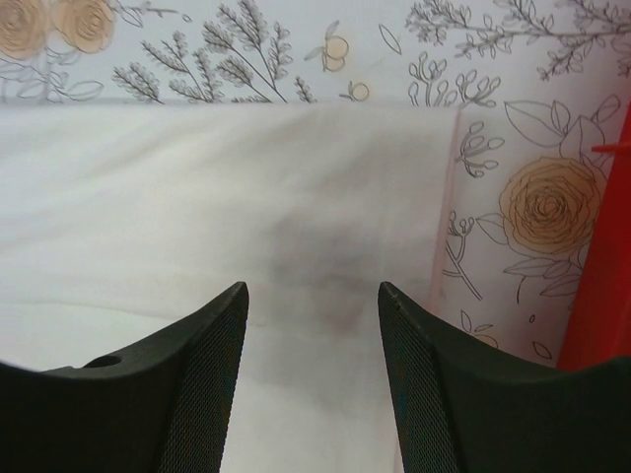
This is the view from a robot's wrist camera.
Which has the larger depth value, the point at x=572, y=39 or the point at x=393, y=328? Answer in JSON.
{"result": "point at x=572, y=39"}
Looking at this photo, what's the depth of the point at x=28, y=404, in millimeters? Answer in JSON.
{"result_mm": 42}
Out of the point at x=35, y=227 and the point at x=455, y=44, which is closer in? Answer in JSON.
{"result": "point at x=455, y=44"}
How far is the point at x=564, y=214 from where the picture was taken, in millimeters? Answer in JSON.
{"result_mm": 152}
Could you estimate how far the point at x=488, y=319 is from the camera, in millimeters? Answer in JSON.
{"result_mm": 166}
